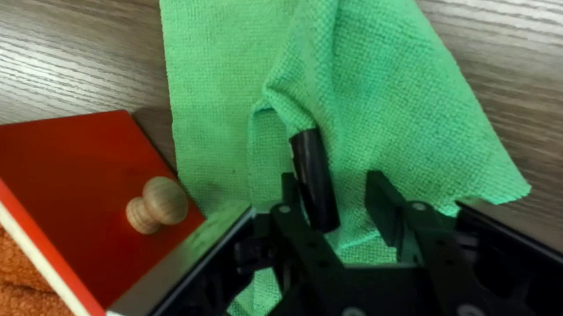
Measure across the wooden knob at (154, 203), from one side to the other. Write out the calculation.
Real size ≈ 2.1 cm
Edge pixels: (142, 188), (171, 225)
Size in pixels = √((171 − 142)² + (225 − 188)²) = 47 px
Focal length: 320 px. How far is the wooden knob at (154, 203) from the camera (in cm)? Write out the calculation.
Depth = focal length × real size ÷ size in pixels = 320 × 2.1 ÷ 47 = 14.3 cm
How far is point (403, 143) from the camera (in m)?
0.152
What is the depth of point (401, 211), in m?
0.128
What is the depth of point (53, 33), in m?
0.191
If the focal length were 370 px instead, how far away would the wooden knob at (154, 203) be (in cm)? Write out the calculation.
Depth = focal length × real size ÷ size in pixels = 370 × 2.1 ÷ 47 = 16.5 cm
